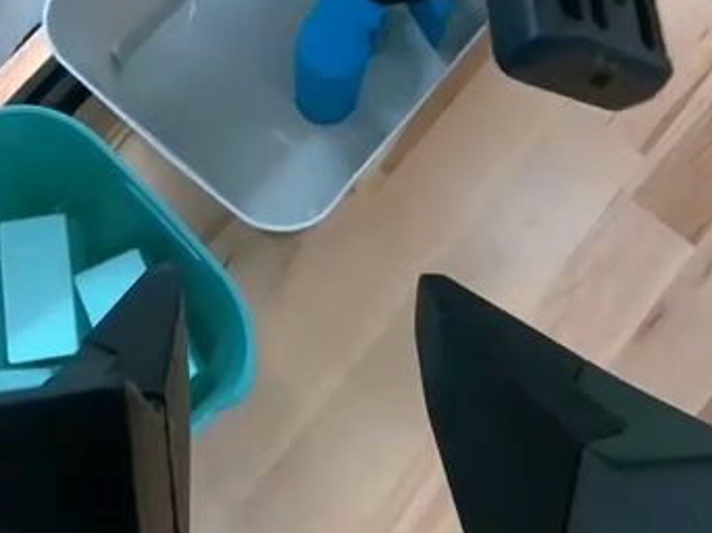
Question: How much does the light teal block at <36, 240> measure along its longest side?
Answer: 5.9 cm

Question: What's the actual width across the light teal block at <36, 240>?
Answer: 2.9 cm

